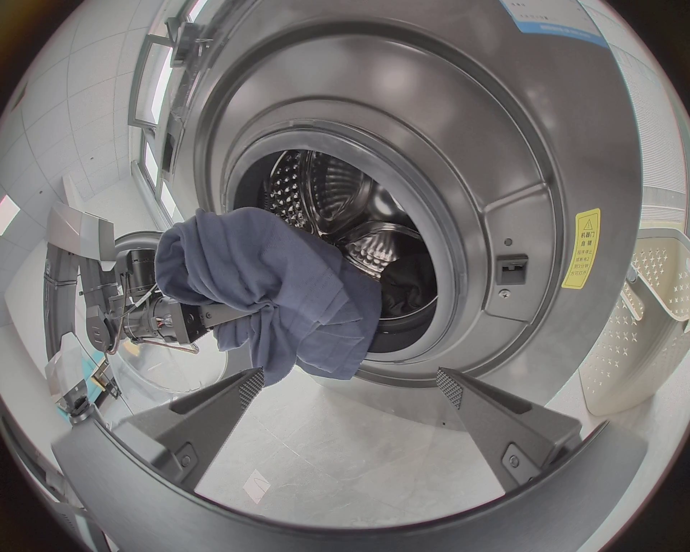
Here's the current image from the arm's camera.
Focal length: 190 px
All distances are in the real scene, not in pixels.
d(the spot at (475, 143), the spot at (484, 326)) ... 13.7 cm
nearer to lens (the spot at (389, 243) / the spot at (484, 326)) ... the spot at (484, 326)
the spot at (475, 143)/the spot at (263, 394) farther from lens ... the spot at (263, 394)
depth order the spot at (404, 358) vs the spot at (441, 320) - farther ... the spot at (404, 358)
